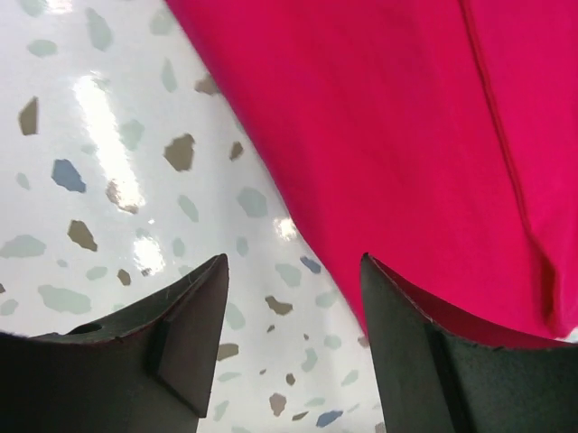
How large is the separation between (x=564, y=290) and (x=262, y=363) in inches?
8.90

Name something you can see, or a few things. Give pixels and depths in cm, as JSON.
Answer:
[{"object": "red fabric", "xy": [406, 117], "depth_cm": 19.9}]

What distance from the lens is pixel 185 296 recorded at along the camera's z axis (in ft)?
0.32

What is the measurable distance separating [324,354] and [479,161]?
0.528ft

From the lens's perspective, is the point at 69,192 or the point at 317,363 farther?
the point at 317,363

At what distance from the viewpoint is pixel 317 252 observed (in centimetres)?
21.6

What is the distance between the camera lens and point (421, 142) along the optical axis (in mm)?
206

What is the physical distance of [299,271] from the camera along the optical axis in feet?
0.72

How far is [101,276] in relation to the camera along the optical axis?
0.20 meters

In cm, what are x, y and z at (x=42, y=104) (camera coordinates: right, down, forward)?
(-11.9, -5.6, 16.5)

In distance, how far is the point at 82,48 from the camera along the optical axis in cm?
16.1

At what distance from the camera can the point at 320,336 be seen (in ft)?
0.79

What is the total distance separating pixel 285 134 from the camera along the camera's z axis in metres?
0.19

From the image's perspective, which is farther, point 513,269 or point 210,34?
point 513,269

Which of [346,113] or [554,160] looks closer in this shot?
[346,113]

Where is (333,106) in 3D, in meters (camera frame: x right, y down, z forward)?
(0.020, -0.062, 0.189)

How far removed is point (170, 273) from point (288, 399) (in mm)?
126

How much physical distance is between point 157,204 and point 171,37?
0.08 meters
